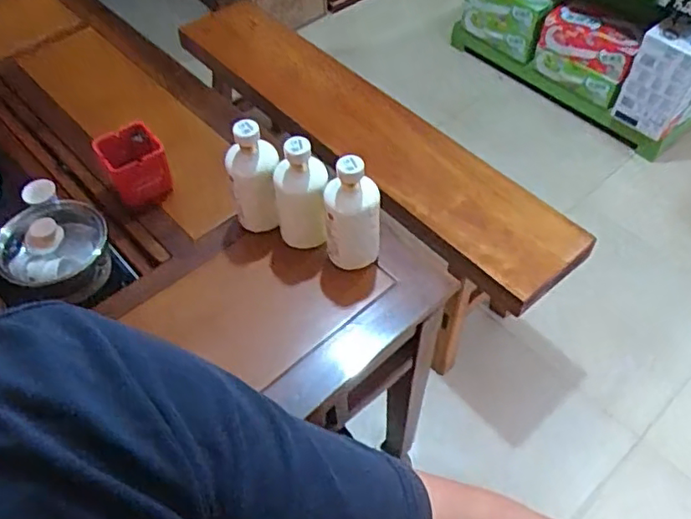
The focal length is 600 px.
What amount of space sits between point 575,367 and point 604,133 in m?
1.138

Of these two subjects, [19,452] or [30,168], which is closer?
[19,452]

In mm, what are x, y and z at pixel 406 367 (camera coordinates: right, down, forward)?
(105, 183, 1022)

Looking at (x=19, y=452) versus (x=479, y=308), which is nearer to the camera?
(x=19, y=452)

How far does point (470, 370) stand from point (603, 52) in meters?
1.314

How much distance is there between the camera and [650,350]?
1.763 m

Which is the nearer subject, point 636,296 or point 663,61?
point 636,296

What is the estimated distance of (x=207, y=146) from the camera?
124.8cm

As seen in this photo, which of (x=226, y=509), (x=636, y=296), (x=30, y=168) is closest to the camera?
(x=226, y=509)

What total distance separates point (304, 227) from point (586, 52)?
6.054 feet

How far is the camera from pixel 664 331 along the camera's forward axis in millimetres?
1802

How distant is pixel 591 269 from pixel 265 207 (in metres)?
1.245

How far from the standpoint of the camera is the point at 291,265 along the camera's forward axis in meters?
0.971

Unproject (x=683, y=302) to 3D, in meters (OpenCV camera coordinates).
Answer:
(1.049, 0.134, 1.860)

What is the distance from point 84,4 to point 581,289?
157.5 centimetres

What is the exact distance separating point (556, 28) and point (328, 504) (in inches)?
95.73

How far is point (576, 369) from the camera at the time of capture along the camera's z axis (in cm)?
171.9

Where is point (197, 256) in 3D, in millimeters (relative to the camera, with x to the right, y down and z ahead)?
(-250, -5, 1010)

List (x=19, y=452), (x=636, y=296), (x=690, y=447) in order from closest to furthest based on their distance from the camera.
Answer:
(x=19, y=452) → (x=690, y=447) → (x=636, y=296)

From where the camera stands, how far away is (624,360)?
173.8cm

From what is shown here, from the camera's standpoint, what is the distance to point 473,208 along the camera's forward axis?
1.438 meters

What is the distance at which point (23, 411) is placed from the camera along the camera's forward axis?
20.5 centimetres

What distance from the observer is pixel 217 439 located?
10.05 inches
